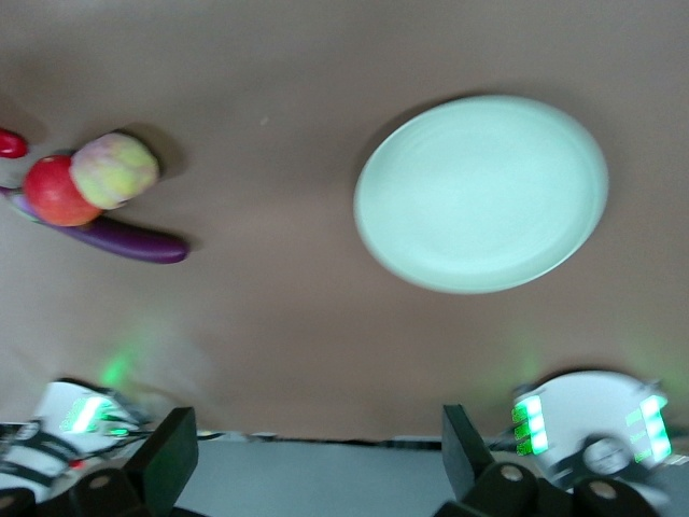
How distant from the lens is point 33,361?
2.954ft

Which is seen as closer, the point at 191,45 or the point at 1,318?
the point at 191,45

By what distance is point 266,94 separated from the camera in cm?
38.3

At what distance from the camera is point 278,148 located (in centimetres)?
42.1

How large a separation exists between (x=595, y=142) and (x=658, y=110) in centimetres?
4.7

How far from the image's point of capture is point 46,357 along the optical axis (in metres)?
0.88

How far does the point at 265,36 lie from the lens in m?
0.35

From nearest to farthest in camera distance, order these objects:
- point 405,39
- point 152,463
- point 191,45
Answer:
point 152,463
point 405,39
point 191,45

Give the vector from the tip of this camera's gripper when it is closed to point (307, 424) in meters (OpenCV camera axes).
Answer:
(-0.073, 0.286, 0.709)

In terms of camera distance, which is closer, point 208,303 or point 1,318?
point 208,303

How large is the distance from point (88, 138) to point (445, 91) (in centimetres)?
38.3

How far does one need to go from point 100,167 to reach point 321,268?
264 mm

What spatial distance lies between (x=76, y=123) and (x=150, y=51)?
13.9 cm

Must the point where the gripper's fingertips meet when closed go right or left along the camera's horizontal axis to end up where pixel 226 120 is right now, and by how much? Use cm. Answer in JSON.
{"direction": "left", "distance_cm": 10.8}

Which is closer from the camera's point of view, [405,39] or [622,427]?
[405,39]

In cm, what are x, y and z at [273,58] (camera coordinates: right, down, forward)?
(-6.3, -17.5, 35.9)

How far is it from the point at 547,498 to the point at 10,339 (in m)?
1.06

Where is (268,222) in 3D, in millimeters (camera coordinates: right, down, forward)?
(-93, -45, 492)

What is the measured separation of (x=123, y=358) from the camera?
80.8 cm

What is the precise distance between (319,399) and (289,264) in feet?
1.16

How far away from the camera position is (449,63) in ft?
1.10

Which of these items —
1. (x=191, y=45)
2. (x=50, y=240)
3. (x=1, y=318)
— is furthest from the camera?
(x=1, y=318)

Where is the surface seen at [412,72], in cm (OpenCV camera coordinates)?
(5.5, -15.7, 34.7)

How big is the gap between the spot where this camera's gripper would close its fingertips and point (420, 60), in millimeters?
292

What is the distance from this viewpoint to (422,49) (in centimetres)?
33.3

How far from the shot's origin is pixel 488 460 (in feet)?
0.37

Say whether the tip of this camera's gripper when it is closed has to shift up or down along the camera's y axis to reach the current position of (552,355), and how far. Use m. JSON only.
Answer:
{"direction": "down", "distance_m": 0.072}
